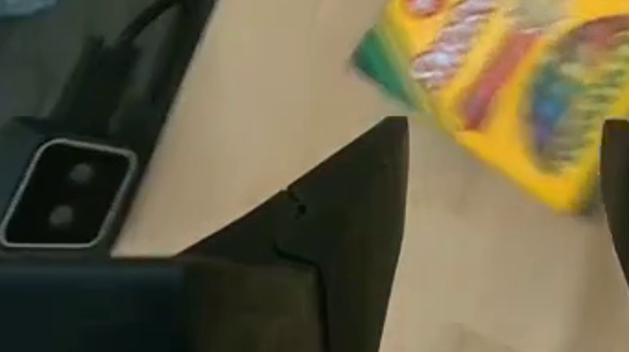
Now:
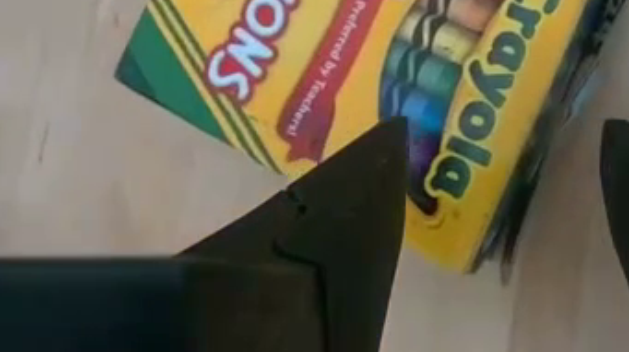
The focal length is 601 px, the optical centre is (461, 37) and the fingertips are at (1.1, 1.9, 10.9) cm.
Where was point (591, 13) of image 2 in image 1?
out of view
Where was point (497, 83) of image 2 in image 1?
[602, 99]
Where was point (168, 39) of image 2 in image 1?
[388, 44]
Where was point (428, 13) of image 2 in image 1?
[562, 51]
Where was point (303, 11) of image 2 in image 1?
[481, 39]
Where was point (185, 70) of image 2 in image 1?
[398, 66]
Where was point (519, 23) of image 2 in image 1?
[622, 64]
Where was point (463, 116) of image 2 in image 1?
[577, 117]
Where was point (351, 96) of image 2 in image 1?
[505, 96]
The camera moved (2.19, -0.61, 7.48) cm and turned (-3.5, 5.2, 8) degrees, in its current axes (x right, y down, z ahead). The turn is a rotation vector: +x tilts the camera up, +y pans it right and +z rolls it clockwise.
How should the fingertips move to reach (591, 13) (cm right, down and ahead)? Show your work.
In image 1: out of view, so can't triangulate
Estimated depth ≈ 12.3 cm
Right of the camera = (x − centre x) × depth ÷ focal length = (591 − 461) × 12.3 ÷ 601 = 2.7 cm
Down from the camera = (y − centre y) × depth ÷ focal length = (13 − 37) × 12.3 ÷ 601 = -0.5 cm
Offset = (right, down, depth) − fingertips = (2.7, -0.5, 12.3) − (1.1, 1.9, 10.9) = (1.6, -2.4, 1.4) cm
Would closing now pinch that exact spot? no
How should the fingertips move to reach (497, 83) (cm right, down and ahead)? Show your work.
In image 1: (602, 99)
Lens distortion: small
Without the rotation = (602, 99) rotated by (3.5, -5.2, -8) degrees = (550, 45)
Parallax in x = 550 − 497 = 53 px
Pixels from centre = 550 − 461 = 89 px
Depth = (focal length × move right − pixels from centre × move ahead) ÷ parallax = (601 × 2.19 − 89 × 7.48) ÷ 53 = (1316.19 − 665.72) ÷ 53 = 650.47 ÷ 53 = 12.3 cm
Right of the camera = (x − centre x) × depth ÷ focal length = (497 − 461) × 12.3 ÷ 601 = 0.7 cm
Down from the camera = (y − centre y) × depth ÷ focal length = (83 − 37) × 12.3 ÷ 601 = 0.9 cm
Offset = (right, down, depth) − fingertips = (0.7, 0.9, 12.3) − (1.1, 1.9, 10.9) = (-0.4, -1.0, 1.4) cm
Would closing now pinch that exact spot? no
